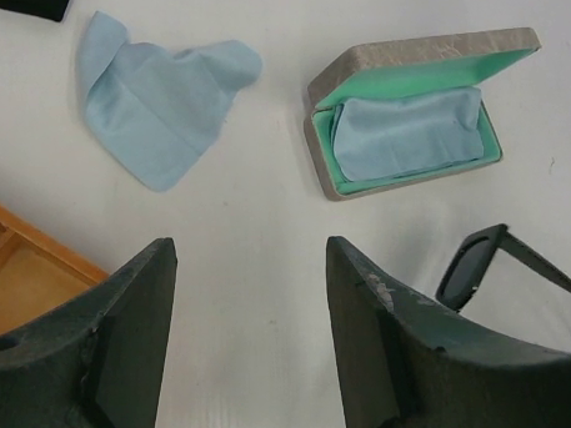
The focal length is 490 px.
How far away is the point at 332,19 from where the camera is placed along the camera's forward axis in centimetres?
38.4

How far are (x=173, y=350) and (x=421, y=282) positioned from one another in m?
0.183

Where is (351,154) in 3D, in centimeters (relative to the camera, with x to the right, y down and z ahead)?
(4.8, -4.4, 35.7)

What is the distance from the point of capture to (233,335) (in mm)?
301

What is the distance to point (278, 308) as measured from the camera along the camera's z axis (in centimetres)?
31.6

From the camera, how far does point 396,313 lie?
89mm

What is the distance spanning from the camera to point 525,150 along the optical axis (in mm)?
432

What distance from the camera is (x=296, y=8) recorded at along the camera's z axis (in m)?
0.373

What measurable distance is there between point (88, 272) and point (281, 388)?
141mm

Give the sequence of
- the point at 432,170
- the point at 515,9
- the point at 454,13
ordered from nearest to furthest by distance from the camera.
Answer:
1. the point at 432,170
2. the point at 454,13
3. the point at 515,9

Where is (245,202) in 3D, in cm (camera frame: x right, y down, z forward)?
(-2.7, -0.8, 32.3)

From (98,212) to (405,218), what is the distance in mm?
217

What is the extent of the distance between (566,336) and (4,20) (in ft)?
1.534

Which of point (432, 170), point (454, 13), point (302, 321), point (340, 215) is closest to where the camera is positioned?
point (302, 321)

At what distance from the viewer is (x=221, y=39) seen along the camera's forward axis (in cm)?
34.3

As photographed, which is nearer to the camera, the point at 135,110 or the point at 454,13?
the point at 135,110

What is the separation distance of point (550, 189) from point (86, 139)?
0.379m

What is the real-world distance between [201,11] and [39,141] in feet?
0.485

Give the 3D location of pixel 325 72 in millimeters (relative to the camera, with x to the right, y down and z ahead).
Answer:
(25, -90, 309)

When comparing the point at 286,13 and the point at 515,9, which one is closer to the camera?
the point at 286,13

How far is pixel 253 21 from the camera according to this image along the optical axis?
356 mm

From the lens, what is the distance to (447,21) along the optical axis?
43.1 cm

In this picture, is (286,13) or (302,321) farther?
(286,13)
